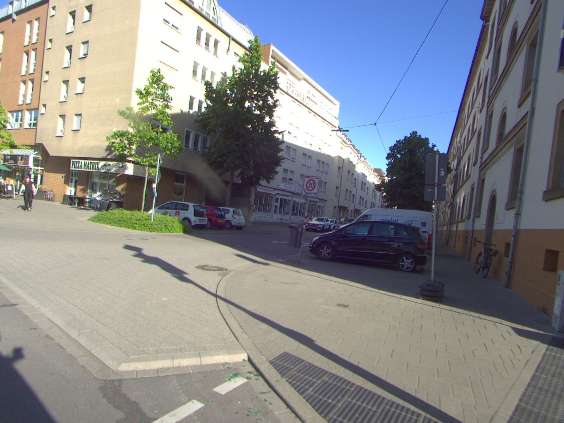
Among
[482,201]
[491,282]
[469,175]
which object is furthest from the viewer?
[469,175]

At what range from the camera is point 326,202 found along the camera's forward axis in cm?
5565

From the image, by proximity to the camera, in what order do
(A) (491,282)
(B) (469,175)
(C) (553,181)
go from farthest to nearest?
(B) (469,175) > (A) (491,282) > (C) (553,181)

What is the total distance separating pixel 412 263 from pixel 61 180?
3083 cm

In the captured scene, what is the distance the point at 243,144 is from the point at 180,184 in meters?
8.61

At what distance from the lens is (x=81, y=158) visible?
1064 inches

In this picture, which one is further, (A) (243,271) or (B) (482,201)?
(B) (482,201)

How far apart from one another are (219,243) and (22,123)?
31.7 meters

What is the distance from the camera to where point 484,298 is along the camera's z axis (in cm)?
767

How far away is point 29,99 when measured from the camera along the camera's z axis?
111ft

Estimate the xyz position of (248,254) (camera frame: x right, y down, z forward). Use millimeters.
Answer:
(-1174, 1450, 12183)

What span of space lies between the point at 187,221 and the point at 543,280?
16419mm

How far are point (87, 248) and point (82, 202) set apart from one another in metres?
21.7

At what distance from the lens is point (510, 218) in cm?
1048

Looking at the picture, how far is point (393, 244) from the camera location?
454 inches

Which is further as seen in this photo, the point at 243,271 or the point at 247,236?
the point at 247,236

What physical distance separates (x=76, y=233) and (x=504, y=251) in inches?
573

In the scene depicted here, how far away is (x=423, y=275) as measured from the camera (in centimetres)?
1091

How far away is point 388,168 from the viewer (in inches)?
1661

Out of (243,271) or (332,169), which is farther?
(332,169)

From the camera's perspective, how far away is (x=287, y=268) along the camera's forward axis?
31.6 feet

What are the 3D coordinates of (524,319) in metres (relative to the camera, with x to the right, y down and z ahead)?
(4.21, 1.80, 5.96)

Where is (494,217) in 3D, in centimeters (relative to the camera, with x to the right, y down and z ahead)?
(871, 25, 1420)
